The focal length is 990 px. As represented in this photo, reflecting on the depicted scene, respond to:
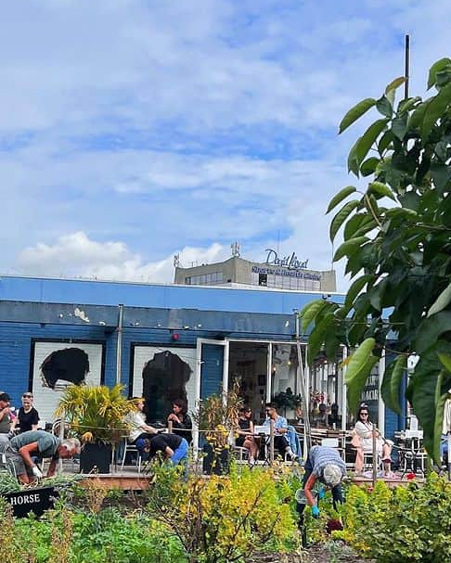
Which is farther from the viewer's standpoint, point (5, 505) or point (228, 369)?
point (228, 369)

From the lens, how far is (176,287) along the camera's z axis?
24.6m

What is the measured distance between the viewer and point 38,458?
11829mm

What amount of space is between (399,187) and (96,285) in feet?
71.9

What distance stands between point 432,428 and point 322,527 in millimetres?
7570

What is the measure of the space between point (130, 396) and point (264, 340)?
297cm

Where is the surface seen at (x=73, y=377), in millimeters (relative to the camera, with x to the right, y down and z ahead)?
(-3088, 1970, 19984)

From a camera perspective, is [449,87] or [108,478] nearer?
[449,87]

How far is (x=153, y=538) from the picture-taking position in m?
7.70

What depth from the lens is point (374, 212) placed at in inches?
87.7

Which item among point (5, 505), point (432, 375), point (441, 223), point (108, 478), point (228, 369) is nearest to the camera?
point (432, 375)

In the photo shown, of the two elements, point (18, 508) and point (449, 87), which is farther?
point (18, 508)

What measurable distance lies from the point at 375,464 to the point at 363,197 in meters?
11.8

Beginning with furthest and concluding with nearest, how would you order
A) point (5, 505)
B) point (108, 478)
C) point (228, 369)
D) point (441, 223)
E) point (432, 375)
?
1. point (228, 369)
2. point (108, 478)
3. point (5, 505)
4. point (441, 223)
5. point (432, 375)

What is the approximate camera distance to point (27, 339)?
20.0m

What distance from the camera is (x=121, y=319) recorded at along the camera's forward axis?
1822 centimetres

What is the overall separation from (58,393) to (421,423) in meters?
18.6

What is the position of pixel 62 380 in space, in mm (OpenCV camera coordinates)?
(-3243, 1983, 19542)

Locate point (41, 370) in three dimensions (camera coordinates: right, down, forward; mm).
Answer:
(-3749, 1819, 19978)

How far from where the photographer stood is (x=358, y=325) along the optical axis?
2.33m

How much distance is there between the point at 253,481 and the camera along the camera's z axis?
27.3 feet

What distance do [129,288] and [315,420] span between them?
650cm

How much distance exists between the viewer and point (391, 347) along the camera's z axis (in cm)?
214
